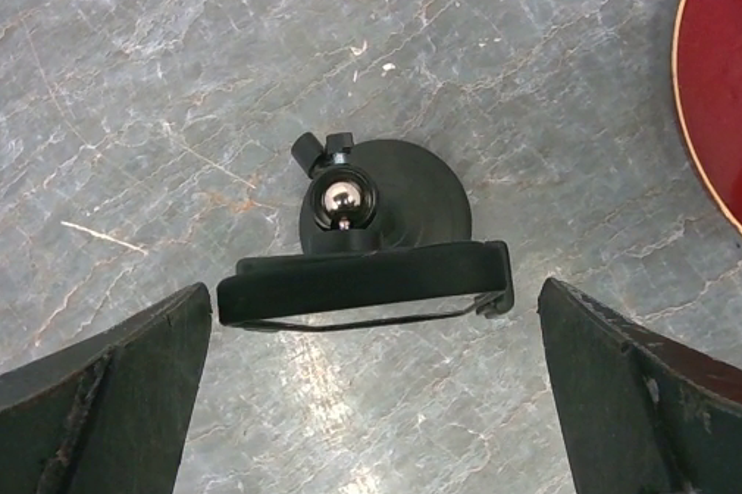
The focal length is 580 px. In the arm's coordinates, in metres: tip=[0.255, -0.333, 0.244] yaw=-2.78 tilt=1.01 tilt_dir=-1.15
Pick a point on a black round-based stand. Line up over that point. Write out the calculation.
Black round-based stand: pixel (423, 209)
Going straight down, the gripper lands at: (375, 299)
Error right in the image ≈ 0.008 m
Error up in the image ≈ 0.056 m
Image right, in the arm's axes = (cos(yaw), sin(yaw)) = (cos(-2.78), sin(-2.78)) = (-0.935, -0.354)
Image up, in the arm's axes = (-sin(yaw), cos(yaw)) = (0.354, -0.935)
Move = error right · image right + error up · image up = 0.008 · (-0.935, -0.354) + 0.056 · (0.354, -0.935) = (0.012, -0.055) m
Target = tip + move = (0.255, -0.333) + (0.012, -0.055) = (0.267, -0.388) m
Length of the move = √(0.012² + (-0.055)²) = 0.056 m
Lined up to begin with (within 0.02 m)? 0.056 ≥ 0.02, so no
